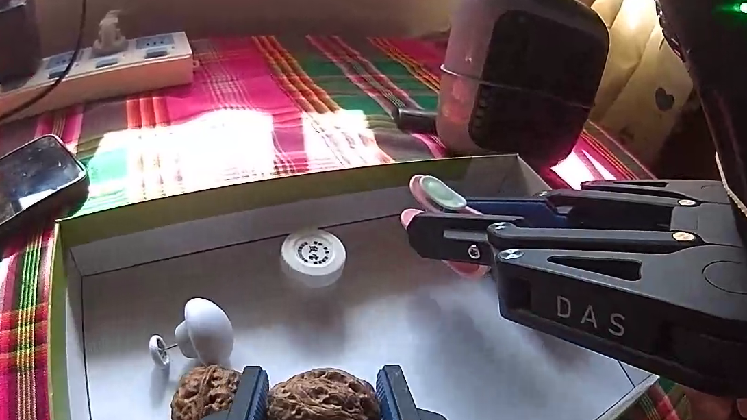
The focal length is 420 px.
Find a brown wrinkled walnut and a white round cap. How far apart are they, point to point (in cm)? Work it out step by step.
Brown wrinkled walnut: at (322, 416), depth ≈ 9.6 cm
White round cap: at (314, 258), depth ≈ 16.9 cm
Gap in the image plane ≈ 4.0 cm
Depth gap = 16.9 − 9.6 = 7.3 cm
Total distance = √(gap in the image plane² + depth gap²) = √(4.0² + 7.3²) = 8.3 cm
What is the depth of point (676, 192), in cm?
12.1
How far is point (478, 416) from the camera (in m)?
0.152
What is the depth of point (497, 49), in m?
0.210
